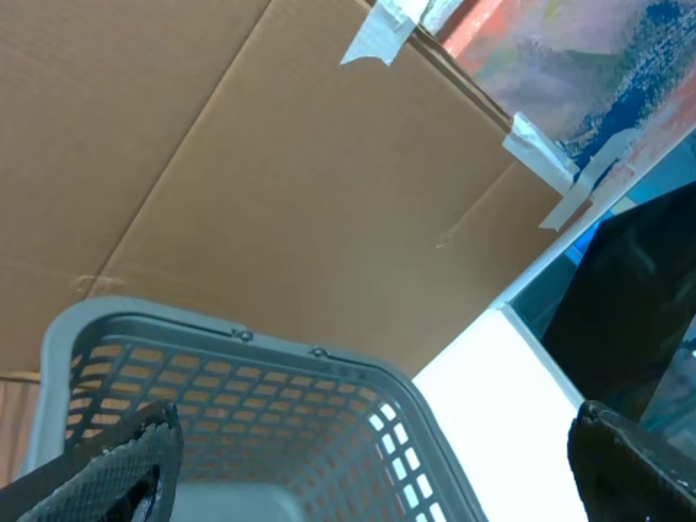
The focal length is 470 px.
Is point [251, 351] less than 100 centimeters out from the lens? yes
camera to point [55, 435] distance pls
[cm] 29.5 centimeters
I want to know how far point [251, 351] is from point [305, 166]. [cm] 20.5 centimeters
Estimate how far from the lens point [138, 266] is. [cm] 53.0 centimeters
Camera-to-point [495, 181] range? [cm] 63.6 centimeters
